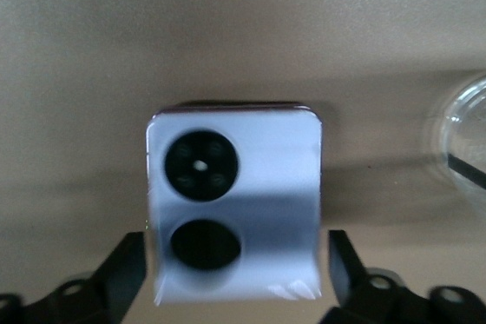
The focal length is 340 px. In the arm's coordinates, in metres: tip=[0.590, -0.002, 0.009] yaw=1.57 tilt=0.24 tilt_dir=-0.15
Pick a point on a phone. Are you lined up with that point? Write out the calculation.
Phone: pixel (234, 201)
Spot straight below the gripper: (236, 239)
Offset right in the image ≈ 0.001 m
Offset up in the image ≈ 0.027 m
Image right, in the arm's axes = (cos(yaw), sin(yaw)) = (cos(1.57), sin(1.57)) = (0.001, 1.000)
Image up, in the arm's axes = (-sin(yaw), cos(yaw)) = (-1.000, 0.001)
Move = offset right * image right + offset up * image up = 0.001 * (0.001, 1.000) + 0.027 * (-1.000, 0.001) = (-0.027, 0.001) m
Goal = tip + move = (0.590, -0.002) + (-0.027, 0.001) = (0.563, -0.001) m
Length of the move = sqrt((-0.027)^2 + 0.001^2) = 0.027 m
Lined up (within 0.02 m)? 0.027 >= 0.02, so no
